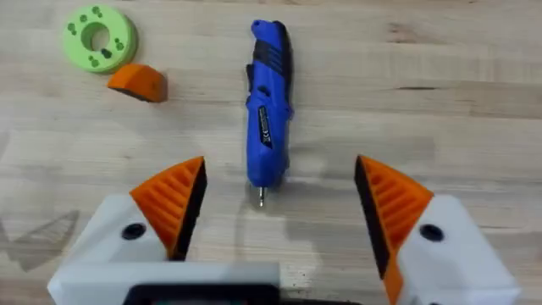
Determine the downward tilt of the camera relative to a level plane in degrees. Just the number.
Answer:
87
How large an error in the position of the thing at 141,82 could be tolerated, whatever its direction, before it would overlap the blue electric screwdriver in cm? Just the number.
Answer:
10.9
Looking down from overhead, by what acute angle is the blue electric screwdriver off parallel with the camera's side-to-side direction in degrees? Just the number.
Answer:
90
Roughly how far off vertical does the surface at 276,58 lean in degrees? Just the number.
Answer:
79
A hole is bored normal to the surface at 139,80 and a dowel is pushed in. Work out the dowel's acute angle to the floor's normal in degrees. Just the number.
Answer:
83
